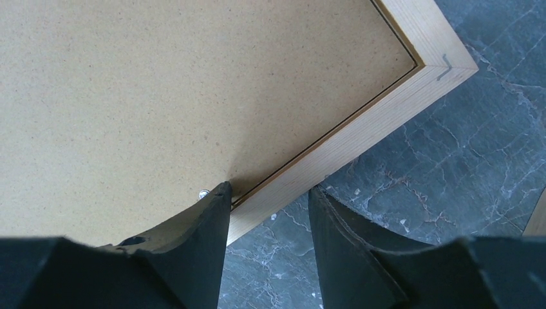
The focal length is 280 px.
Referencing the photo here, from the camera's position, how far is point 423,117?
13.7cm

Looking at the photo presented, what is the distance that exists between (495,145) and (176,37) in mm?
165

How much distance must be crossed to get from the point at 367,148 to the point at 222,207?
0.074m

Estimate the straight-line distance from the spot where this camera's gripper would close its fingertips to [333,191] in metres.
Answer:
0.037

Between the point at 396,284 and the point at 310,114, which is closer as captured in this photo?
the point at 396,284

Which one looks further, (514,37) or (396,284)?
(514,37)

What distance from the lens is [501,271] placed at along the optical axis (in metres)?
0.031

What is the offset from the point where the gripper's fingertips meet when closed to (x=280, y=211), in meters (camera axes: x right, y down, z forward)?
(0.006, 0.016, 0.017)

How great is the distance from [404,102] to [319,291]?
0.425 feet

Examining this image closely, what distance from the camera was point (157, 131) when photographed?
5.90 inches

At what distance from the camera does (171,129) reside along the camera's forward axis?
0.487ft

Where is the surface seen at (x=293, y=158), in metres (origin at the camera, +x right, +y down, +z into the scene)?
(0.011, 0.001, 0.146)

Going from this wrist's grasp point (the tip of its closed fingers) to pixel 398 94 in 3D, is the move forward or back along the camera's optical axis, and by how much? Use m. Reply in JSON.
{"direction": "back", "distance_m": 0.025}

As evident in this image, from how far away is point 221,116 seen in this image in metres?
0.143

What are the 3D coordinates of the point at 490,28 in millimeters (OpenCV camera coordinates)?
(97, -56, 122)

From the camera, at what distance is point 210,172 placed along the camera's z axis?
0.155 metres

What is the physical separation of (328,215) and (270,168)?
58 millimetres

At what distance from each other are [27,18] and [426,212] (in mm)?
233

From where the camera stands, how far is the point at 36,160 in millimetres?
166

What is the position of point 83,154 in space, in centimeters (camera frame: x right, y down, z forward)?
(-10.9, -0.1, 16.0)

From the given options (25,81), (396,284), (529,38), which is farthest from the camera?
(25,81)

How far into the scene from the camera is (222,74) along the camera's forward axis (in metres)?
0.136

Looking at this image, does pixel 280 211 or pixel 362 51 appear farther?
pixel 280 211

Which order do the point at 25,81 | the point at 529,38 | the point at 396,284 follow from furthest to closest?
1. the point at 25,81
2. the point at 529,38
3. the point at 396,284

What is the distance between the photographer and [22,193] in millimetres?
175

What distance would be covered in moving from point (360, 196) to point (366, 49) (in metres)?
0.077

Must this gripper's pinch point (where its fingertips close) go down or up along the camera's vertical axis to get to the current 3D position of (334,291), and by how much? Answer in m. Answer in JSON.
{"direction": "down", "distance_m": 0.025}
